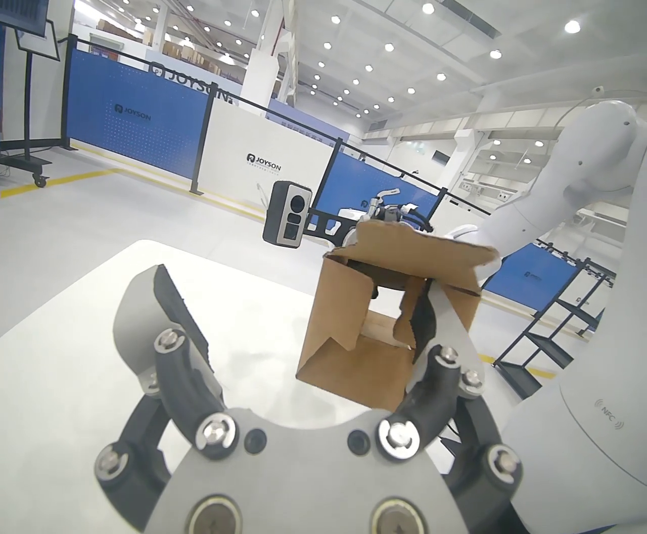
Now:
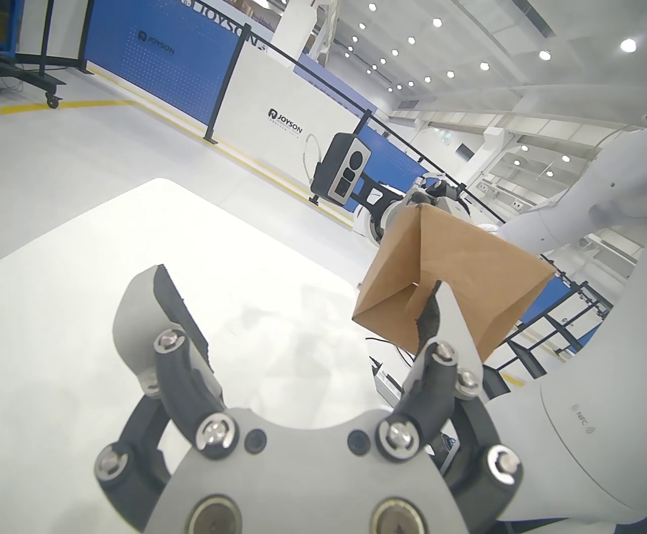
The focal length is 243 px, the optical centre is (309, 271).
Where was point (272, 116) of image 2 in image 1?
[251, 160]
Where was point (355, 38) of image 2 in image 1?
[317, 76]
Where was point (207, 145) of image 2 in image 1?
[194, 197]
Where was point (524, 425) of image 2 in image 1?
[550, 429]
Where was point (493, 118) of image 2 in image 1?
[460, 121]
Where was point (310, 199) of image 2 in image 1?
hidden
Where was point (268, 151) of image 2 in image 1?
[253, 192]
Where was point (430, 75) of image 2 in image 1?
[392, 95]
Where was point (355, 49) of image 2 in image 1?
[319, 86]
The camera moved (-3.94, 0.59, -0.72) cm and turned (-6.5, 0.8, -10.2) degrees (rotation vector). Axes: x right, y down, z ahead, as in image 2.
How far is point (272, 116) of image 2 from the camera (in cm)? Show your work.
Match in image 1: (251, 160)
Lens distortion: small
With the camera's turn undone = (251, 160) rotated by (6.5, -0.8, 10.2) degrees = (268, 115)
Parallax in x = 268 - 272 = -4 px, too small to triangulate
Estimated depth: about 254.1 cm
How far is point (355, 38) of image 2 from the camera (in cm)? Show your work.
Match in image 1: (317, 76)
Lens distortion: too large to triangulate
Estimated depth: about 490.6 cm
